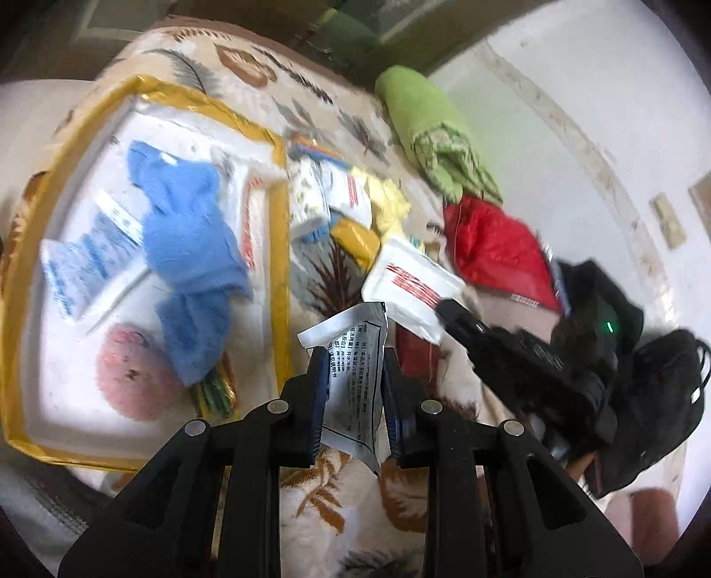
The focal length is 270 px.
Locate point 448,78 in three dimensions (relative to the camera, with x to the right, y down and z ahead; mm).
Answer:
(435, -959, 905)

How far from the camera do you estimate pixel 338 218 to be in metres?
0.28

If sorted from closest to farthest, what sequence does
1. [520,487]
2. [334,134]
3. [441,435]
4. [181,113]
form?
[520,487] < [441,435] < [181,113] < [334,134]

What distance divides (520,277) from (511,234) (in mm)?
112

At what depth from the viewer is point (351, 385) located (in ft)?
0.41

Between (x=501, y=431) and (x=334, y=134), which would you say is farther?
(x=334, y=134)

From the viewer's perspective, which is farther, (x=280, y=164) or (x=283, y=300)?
(x=280, y=164)

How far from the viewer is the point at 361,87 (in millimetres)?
655

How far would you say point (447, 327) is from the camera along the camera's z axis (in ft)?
0.68

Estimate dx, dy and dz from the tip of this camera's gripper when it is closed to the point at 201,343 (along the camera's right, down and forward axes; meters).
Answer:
(-0.082, -0.006, 0.001)

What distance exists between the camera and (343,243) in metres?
0.31

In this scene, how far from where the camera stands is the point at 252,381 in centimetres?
16.9

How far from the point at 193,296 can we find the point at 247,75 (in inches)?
15.32

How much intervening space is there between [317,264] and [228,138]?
6.59 inches

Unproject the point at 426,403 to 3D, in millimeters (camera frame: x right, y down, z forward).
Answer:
(23, 35, 78)

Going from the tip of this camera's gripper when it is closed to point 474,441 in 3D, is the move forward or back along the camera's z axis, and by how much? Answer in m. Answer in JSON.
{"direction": "back", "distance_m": 0.064}

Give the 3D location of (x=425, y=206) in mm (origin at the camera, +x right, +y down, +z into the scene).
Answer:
(161, -185, 566)

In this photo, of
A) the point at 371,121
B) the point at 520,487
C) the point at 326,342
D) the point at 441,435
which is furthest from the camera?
the point at 371,121

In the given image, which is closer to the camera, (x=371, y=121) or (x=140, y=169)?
(x=140, y=169)

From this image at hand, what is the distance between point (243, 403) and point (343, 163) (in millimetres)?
301

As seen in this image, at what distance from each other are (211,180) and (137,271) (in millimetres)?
80

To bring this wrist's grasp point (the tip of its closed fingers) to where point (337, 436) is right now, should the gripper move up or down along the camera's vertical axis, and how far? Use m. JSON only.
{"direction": "down", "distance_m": 0.036}

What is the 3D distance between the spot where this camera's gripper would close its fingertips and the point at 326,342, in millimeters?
17

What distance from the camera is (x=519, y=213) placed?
76.4 cm

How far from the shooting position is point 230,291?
162mm

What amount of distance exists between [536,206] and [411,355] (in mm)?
766

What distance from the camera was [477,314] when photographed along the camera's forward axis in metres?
0.52
